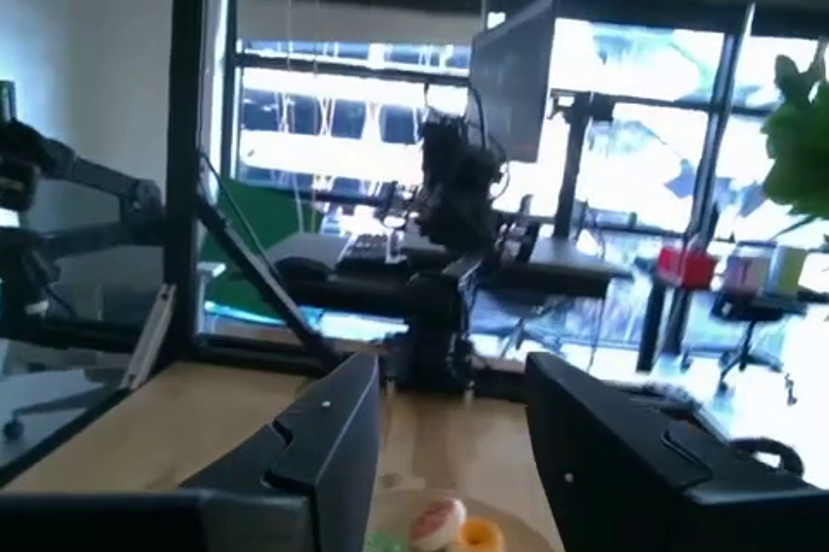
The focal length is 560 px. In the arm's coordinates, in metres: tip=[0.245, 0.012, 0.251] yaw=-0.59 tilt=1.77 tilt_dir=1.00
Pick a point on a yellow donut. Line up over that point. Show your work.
Yellow donut: at (476, 551)
Spot straight below the gripper: below the picture
Gap right in the picture ~ 0.068 m
Gap up in the picture ~ 0.280 m
Picture right, in the arm's axes = (cos(yaw), sin(yaw)) = (cos(-0.59), sin(-0.59)) = (0.831, -0.556)
Picture up, in the arm's axes = (-sin(yaw), cos(yaw)) = (0.556, 0.831)
Move = gap right * picture right + gap up * picture up = 0.068 * (0.831, -0.556) + 0.280 * (0.556, 0.831) = (0.212, 0.195) m
New position = tip + move = (0.245, 0.012) + (0.212, 0.195) = (0.457, 0.207) m
Distance to move = sqrt(0.212**2 + 0.195**2) = 0.288 m
Lined up already (within 0.02 m)? 0.288 >= 0.02, so no
